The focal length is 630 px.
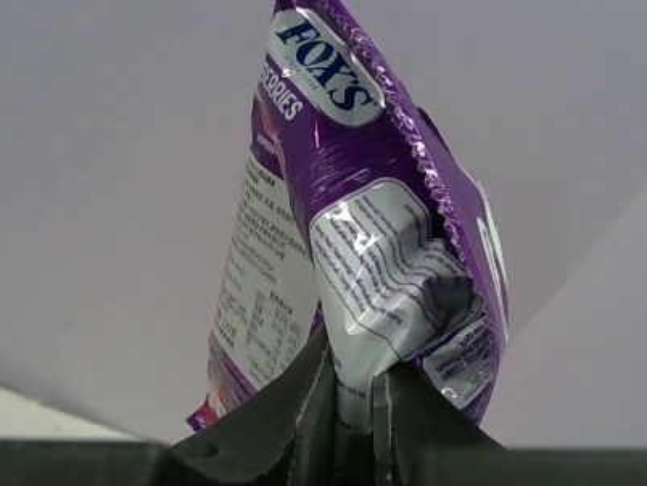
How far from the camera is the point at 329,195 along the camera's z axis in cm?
12.8

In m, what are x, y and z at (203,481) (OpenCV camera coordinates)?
(-0.008, 0.016, 0.043)

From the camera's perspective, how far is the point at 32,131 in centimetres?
55.8

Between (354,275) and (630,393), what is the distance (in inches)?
16.30

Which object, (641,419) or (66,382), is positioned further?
(66,382)

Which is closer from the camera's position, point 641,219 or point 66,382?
point 641,219

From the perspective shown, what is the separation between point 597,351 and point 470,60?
255 mm

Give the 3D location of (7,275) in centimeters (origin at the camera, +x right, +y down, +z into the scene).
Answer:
(-30.8, 3.3, 64.6)

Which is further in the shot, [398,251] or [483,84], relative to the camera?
[483,84]

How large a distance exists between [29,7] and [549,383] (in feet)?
1.687

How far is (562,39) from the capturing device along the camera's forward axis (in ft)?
1.568

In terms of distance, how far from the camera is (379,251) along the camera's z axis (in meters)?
0.120

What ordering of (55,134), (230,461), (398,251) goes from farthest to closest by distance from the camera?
(55,134), (398,251), (230,461)

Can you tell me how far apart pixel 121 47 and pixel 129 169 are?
0.106 m

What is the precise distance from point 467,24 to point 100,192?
348 mm

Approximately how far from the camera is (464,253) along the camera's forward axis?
0.117 metres

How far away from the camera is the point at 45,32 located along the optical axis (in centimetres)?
51.2

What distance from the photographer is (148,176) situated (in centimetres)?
57.4

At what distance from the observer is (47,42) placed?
51.6 centimetres

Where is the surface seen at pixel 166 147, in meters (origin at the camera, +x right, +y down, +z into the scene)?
(-0.132, -0.081, 0.556)

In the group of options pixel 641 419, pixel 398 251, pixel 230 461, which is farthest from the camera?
pixel 641 419

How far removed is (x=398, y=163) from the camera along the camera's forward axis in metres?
0.127

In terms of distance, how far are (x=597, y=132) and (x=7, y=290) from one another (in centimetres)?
58.0
